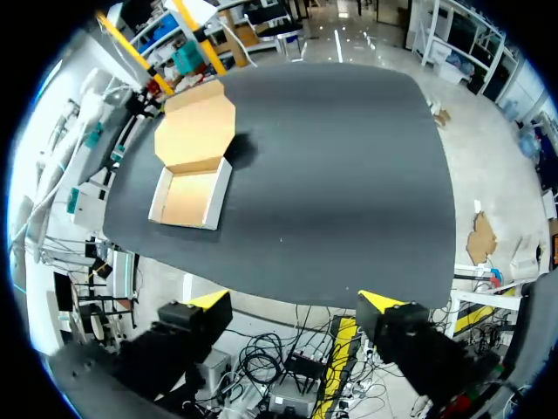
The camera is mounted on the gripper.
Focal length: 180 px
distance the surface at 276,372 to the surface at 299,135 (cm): 114
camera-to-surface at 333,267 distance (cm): 29
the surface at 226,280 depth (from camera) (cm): 32
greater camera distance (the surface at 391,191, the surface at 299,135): surface at 299,135
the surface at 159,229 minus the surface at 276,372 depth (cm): -42
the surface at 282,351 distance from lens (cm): 84
